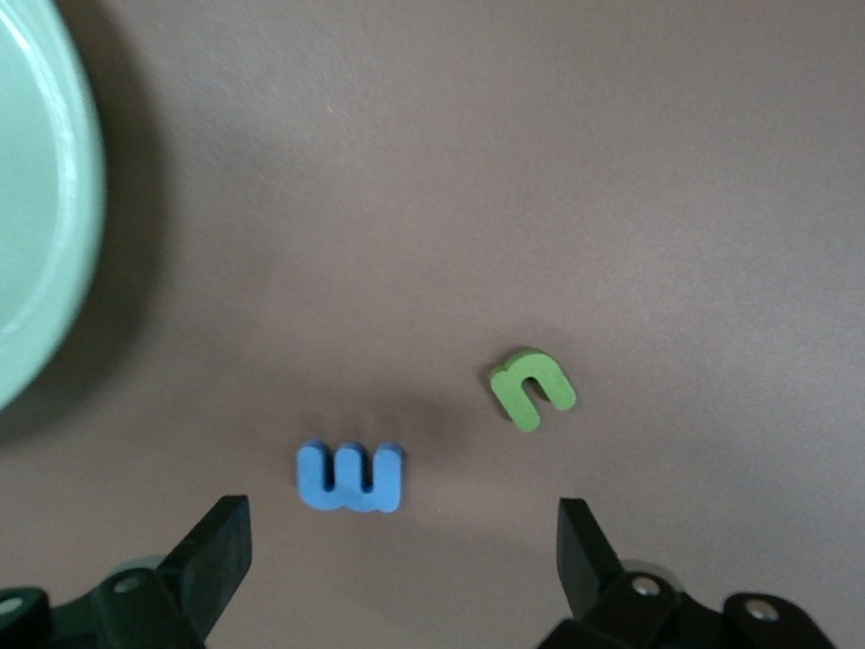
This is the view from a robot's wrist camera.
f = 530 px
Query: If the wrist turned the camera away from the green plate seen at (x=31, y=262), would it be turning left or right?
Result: right
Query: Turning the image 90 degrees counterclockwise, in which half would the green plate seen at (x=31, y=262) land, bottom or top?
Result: bottom
